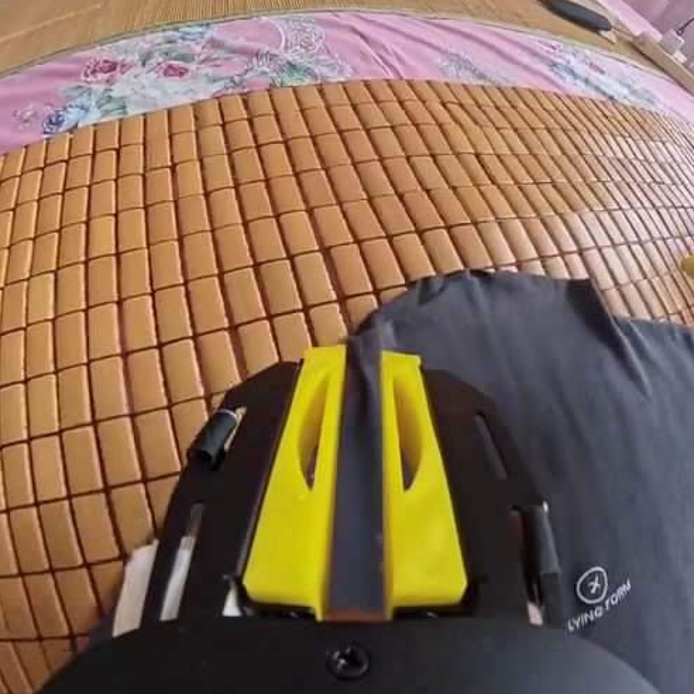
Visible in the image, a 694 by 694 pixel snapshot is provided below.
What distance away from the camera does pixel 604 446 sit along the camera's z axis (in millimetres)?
272

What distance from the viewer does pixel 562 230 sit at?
34.7 cm

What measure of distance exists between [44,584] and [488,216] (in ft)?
1.483

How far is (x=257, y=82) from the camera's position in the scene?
1.231 feet

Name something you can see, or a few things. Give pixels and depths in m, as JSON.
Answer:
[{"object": "gray short sleeve", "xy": [614, 491], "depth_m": 0.260}, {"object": "floral pink sheet", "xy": [148, 68], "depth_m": 0.372}, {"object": "bamboo mat", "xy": [34, 294], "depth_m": 0.256}]

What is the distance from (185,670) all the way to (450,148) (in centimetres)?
42.6

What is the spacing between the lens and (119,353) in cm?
25.3

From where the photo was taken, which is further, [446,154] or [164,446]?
[446,154]

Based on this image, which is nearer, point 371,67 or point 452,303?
point 452,303

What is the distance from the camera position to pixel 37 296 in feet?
0.840

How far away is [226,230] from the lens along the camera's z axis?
0.983 feet

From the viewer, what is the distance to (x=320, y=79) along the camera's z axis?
386mm

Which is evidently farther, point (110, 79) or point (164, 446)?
point (110, 79)

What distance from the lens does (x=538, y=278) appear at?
31.2 cm

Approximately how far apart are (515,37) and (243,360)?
69.2 centimetres

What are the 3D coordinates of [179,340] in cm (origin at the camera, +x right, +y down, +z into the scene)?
(-11.8, -0.4, 26.5)

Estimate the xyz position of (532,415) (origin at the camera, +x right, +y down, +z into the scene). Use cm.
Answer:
(13.8, 5.1, 27.2)

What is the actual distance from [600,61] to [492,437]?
34.67 inches
